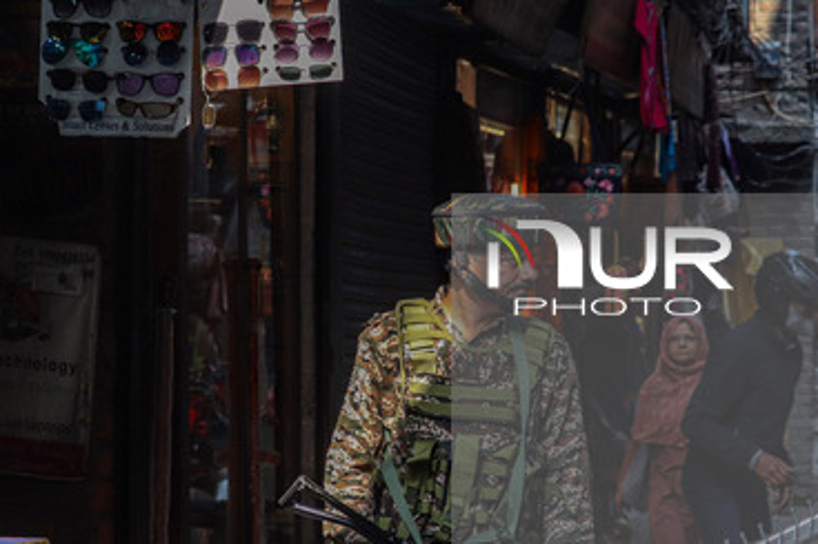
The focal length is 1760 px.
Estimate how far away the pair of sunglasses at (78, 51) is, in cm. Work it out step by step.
Endpoints: (40, 49), (105, 56)
Real size ≈ 19.8 cm
Size in the image = √((105 − 40)² + (56 − 49)²) = 65 px
Depth = focal length × real size ÷ size in the image = 1760 × 19.8 ÷ 65 = 536.1 cm
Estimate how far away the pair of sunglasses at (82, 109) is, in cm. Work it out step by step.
Endpoints: (45, 107), (104, 112)
Real size ≈ 18.2 cm
Size in the image = √((104 − 45)² + (112 − 107)²) = 59 px
Depth = focal length × real size ÷ size in the image = 1760 × 18.2 ÷ 59 = 542.9 cm
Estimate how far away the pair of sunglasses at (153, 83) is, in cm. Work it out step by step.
Endpoints: (115, 84), (182, 84)
Real size ≈ 20.4 cm
Size in the image = 182 − 115 = 67 px
Depth = focal length × real size ÷ size in the image = 1760 × 20.4 ÷ 67 = 535.9 cm
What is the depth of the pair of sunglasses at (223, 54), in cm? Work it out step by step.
Endpoints: (201, 57), (260, 54)
Real size ≈ 18.6 cm
Size in the image = √((260 − 201)² + (57 − 54)²) = 59 px
Depth = focal length × real size ÷ size in the image = 1760 × 18.6 ÷ 59 = 554.8 cm
